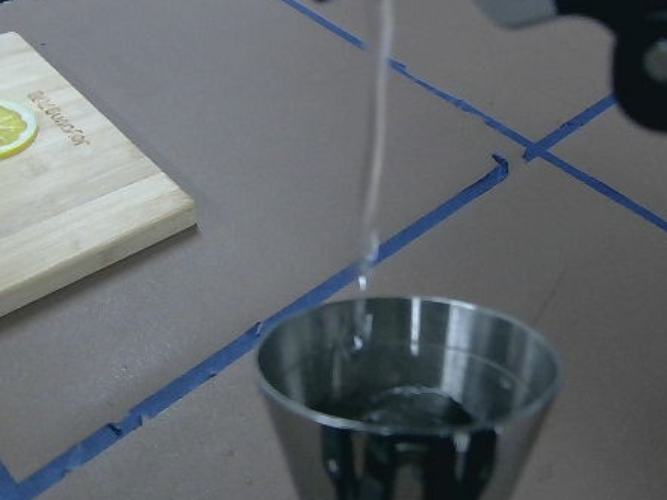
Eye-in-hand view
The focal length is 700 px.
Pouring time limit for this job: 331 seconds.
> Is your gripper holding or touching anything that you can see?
I can't tell for sure, because only blurry grey and black parts show at the top edge and no clear grasp is in view.
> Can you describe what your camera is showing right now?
A thin stream of clear liquid falls into a shiny metal cup on a brownish-grey surface marked with tape, with a wooden board holding a lemon slice at the left.
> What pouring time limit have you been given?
331 seconds
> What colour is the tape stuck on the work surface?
Blue
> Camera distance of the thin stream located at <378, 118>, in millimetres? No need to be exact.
Approx. 509 millimeters
